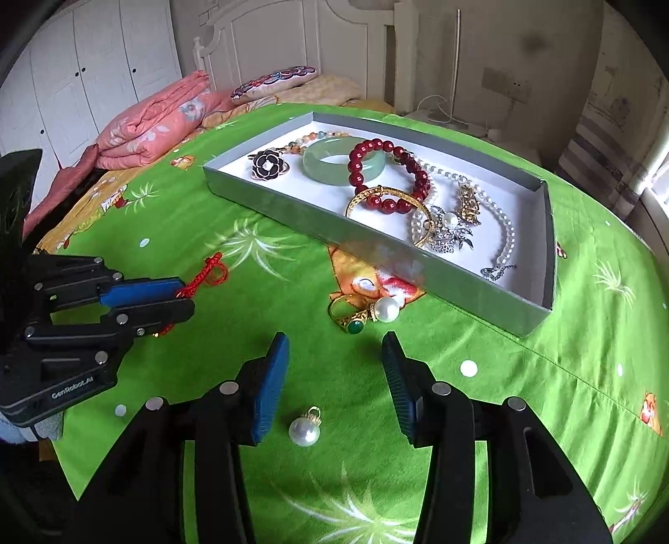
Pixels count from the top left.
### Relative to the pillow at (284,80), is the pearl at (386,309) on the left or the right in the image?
right

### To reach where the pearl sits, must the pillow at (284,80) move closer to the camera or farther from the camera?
closer

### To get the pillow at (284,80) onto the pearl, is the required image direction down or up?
down

